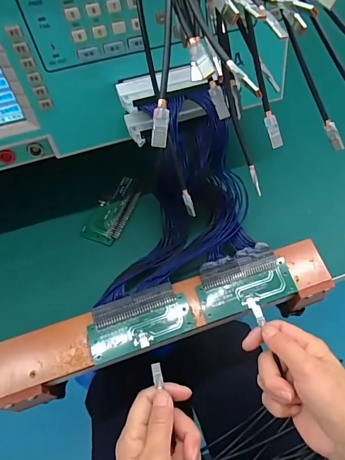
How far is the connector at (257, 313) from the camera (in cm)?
36.6
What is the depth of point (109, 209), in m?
0.419
